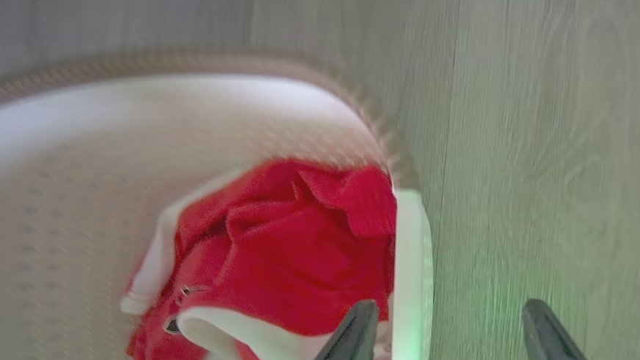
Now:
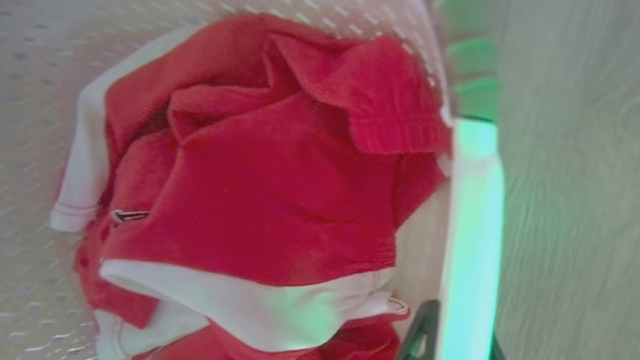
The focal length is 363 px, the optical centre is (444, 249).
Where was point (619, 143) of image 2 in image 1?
[568, 209]
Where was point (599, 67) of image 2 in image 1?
[537, 146]
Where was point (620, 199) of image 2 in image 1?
[582, 260]
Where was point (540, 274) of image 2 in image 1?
[519, 345]
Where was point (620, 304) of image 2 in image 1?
out of view
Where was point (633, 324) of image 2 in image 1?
out of view
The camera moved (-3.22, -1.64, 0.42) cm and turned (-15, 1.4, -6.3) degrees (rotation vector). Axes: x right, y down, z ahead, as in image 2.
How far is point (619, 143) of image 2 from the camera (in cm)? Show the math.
In image 1: (568, 209)
Lens distortion: small
Without the rotation = (568, 209) rotated by (15, -1.4, 6.3) degrees = (575, 123)
Shift in x = 575 - 619 = -44 px
Pixels from centre = 575 - 444 = 131 px
Depth = (focal length * move right - pixels from centre * move ahead) / shift = (363 * (-3.22) - 131 * 0.42) / (-44) = (-1168.86 - 55.02) / (-44) = -1223.88 / (-44) = 27.8 cm
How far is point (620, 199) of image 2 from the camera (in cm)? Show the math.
In image 1: (582, 260)
Lens distortion: small
Without the rotation = (582, 260) rotated by (15, -1.4, 6.3) degrees = (578, 179)
Shift in x = 578 - 620 = -42 px
Pixels from centre = 578 - 444 = 134 px
Depth = (focal length * move right - pixels from centre * move ahead) / shift = (363 * (-3.22) - 134 * 0.42) / (-42) = (-1168.86 - 56.28) / (-42) = -1225.14 / (-42) = 29.2 cm
